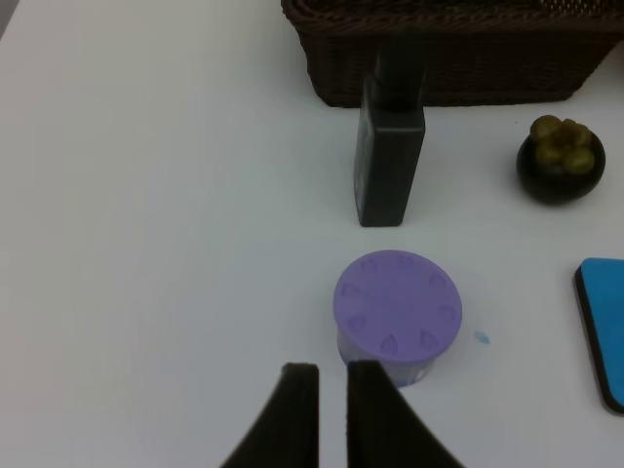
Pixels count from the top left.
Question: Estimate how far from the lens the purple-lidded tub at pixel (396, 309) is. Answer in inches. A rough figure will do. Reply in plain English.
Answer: In this image, the depth of the purple-lidded tub at pixel (396, 309) is roughly 14 inches.

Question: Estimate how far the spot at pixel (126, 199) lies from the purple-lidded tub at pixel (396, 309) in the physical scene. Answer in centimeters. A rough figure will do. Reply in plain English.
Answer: Measured in 3D, the distance from the purple-lidded tub at pixel (396, 309) to the spot at pixel (126, 199) is 23 centimeters.

